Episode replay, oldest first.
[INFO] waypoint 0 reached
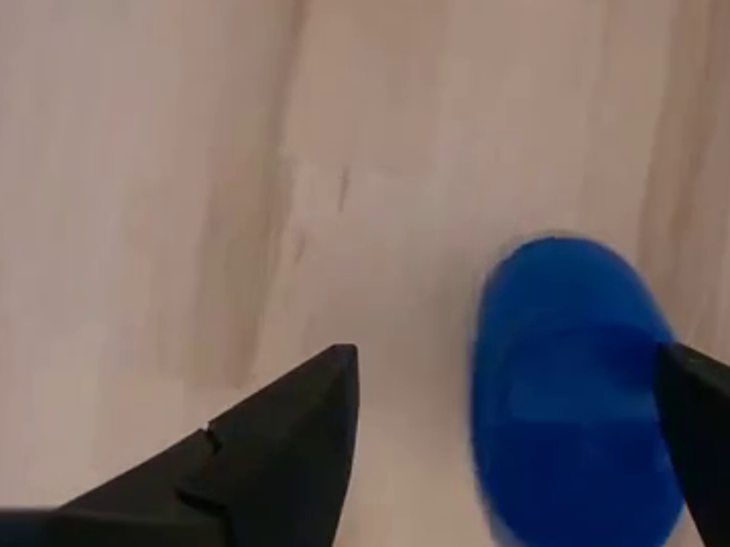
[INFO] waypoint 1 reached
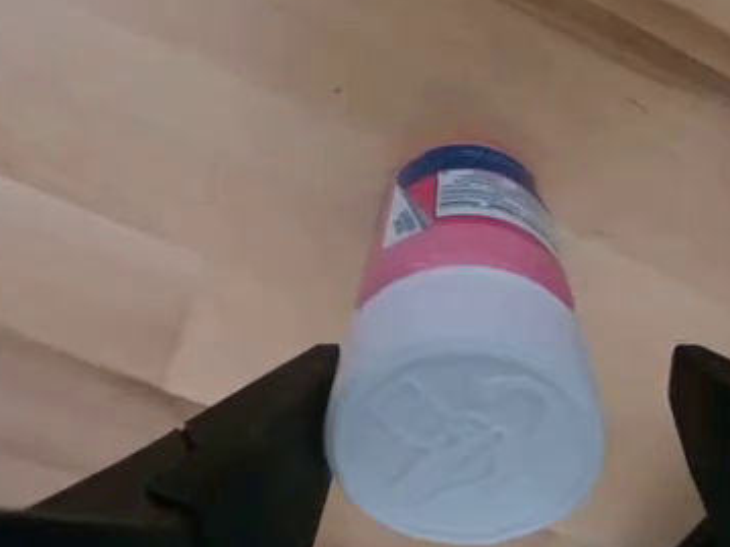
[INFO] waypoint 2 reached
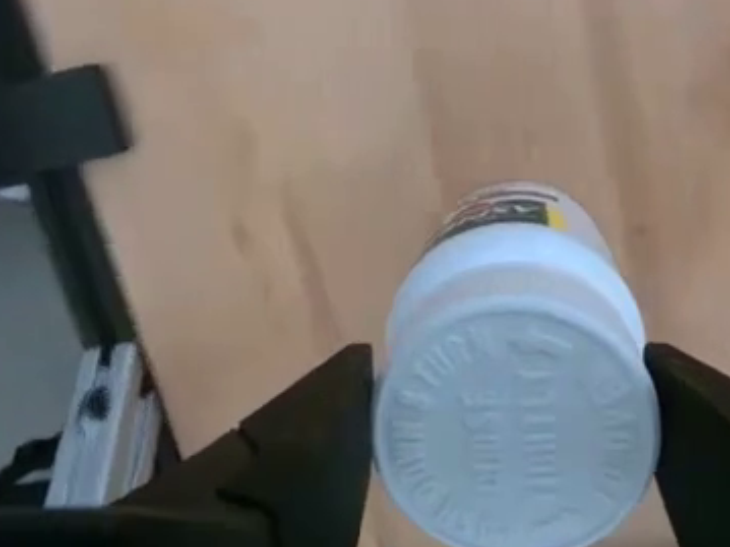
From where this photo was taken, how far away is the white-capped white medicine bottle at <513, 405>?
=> About 0.089 m.
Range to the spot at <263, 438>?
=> About 0.074 m.
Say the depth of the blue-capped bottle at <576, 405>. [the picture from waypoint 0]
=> About 0.115 m.
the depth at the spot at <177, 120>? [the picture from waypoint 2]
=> About 0.193 m.
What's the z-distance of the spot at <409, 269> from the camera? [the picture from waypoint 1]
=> About 0.095 m.
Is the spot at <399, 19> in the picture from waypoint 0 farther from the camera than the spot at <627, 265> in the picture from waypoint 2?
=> Yep.
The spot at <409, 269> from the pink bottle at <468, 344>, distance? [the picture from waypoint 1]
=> About 0.021 m.
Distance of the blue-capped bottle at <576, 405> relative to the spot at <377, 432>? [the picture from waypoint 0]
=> About 0.096 m.
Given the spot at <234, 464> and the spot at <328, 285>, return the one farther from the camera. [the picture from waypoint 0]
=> The spot at <328, 285>.
